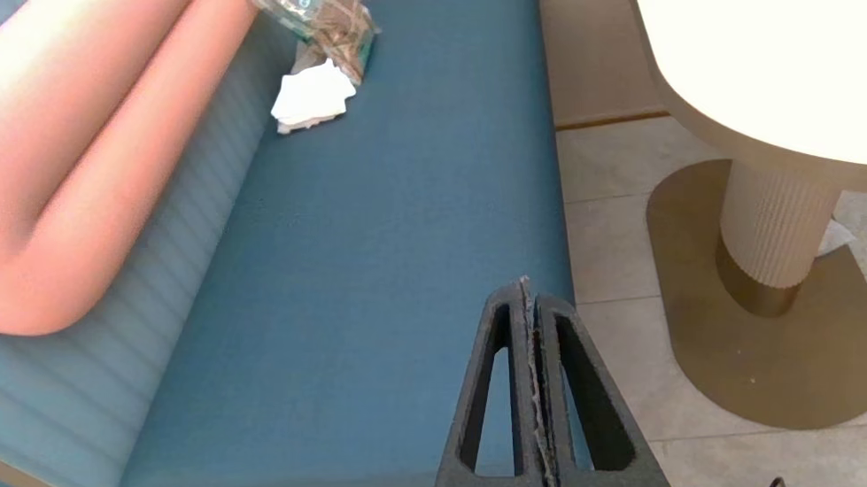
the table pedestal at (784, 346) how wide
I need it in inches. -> 16.0
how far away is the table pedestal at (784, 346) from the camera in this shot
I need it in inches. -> 42.4
